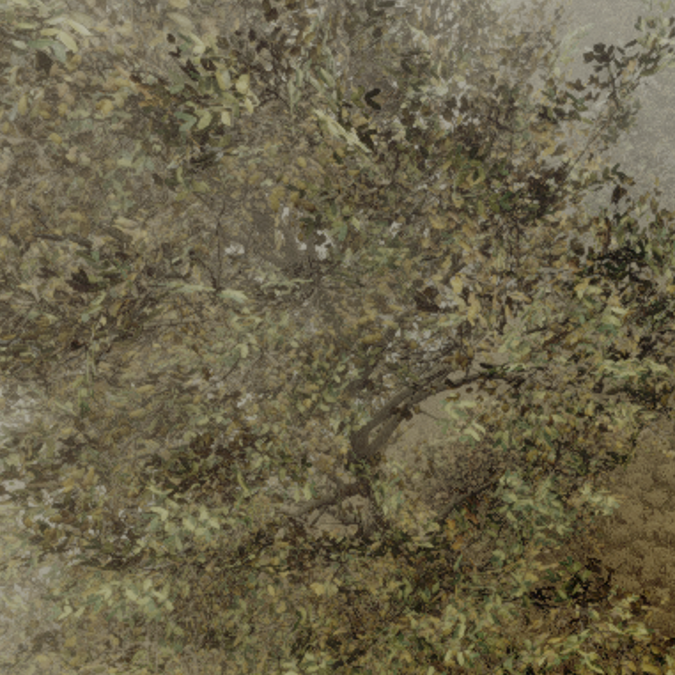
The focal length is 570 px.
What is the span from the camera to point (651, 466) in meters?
14.2

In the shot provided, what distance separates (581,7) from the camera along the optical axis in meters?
19.3

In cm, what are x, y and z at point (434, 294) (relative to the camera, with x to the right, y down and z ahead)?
(136, -59, 759)

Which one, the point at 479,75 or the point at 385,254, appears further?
the point at 479,75

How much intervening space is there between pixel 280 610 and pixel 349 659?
3.79ft

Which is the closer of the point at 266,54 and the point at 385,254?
the point at 385,254

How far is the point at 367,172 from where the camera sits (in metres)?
6.53

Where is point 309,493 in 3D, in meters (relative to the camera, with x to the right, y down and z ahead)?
(-0.26, 1.71, 6.50)

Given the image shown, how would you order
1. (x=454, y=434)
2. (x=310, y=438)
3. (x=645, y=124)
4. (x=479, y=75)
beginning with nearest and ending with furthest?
(x=479, y=75) → (x=310, y=438) → (x=454, y=434) → (x=645, y=124)

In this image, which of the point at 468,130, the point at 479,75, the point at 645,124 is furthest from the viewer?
the point at 645,124

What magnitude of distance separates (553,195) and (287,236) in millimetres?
4048

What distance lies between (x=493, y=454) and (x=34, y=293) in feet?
36.2

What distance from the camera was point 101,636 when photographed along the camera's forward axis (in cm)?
712

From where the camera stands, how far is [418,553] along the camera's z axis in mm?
9218

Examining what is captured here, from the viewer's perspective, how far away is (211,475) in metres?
6.72

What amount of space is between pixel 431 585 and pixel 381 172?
5.73 meters

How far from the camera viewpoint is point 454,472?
1406 cm

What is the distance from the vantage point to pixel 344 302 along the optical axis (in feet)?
25.7

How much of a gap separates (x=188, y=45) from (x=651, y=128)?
24537 mm

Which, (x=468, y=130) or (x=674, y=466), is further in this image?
(x=674, y=466)

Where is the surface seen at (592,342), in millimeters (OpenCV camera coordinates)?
(3165, 62, 6617)

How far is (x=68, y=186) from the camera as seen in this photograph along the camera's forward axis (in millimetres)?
6131

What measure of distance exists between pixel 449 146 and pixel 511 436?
30.5 feet
